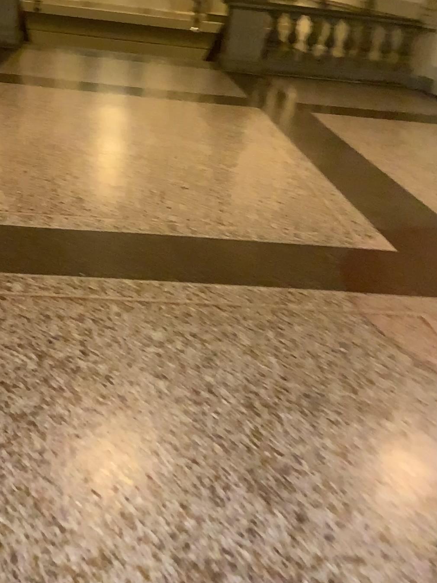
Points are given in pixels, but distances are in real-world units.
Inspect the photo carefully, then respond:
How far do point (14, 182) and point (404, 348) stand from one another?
7.91ft

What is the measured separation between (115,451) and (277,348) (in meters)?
0.88

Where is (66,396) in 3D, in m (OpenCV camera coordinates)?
(-0.48, 0.33, 2.19)

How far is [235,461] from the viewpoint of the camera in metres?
2.03

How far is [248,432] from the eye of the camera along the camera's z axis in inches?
85.3

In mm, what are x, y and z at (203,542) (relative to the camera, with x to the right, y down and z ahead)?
(-39, 616, 1748)

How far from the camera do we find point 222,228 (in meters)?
3.66

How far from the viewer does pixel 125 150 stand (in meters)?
4.80

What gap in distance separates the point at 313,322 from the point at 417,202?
206 centimetres

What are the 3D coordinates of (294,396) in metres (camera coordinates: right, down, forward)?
(0.25, 0.35, 2.37)

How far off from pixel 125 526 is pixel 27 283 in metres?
1.40

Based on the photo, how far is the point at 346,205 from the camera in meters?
4.40

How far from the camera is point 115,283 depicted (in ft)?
9.83

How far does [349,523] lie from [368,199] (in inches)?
120

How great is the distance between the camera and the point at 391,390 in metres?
2.51

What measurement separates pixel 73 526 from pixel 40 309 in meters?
1.14

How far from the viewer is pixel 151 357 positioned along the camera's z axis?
247 centimetres

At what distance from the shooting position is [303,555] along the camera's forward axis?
176 cm
